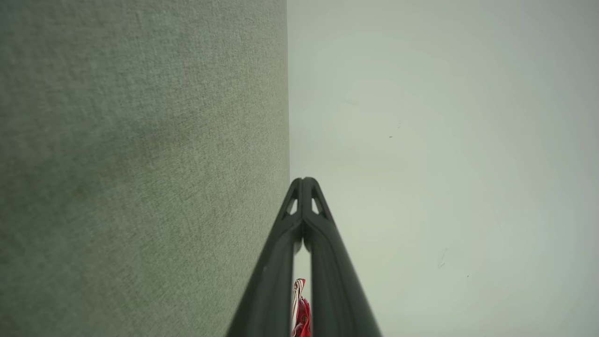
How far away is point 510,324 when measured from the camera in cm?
46.3

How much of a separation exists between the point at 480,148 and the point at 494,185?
8.3 centimetres

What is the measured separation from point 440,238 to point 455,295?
163mm

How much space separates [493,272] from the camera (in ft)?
1.455

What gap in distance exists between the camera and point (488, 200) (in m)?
0.412

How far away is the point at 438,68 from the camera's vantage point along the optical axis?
1.170 ft

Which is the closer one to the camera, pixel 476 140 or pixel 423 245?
pixel 476 140

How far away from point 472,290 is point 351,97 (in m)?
0.477

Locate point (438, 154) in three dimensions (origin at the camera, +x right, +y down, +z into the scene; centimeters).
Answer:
(24.5, -1.5, 38.9)

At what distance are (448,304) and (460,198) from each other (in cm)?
26.6

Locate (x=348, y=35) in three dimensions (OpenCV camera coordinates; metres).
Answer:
(0.086, -0.214, 0.378)

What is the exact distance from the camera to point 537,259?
42.3cm

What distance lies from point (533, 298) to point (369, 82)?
1.919 feet

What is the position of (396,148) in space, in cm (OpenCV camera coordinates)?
(17.6, -2.6, 40.3)

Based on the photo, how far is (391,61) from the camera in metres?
0.368

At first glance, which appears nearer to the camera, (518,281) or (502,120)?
(502,120)

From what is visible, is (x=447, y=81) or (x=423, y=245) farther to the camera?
(x=423, y=245)

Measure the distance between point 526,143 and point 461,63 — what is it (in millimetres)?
185

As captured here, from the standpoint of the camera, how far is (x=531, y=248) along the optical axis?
0.420 metres

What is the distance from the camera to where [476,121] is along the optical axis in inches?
14.45

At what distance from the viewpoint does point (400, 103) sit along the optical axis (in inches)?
14.92
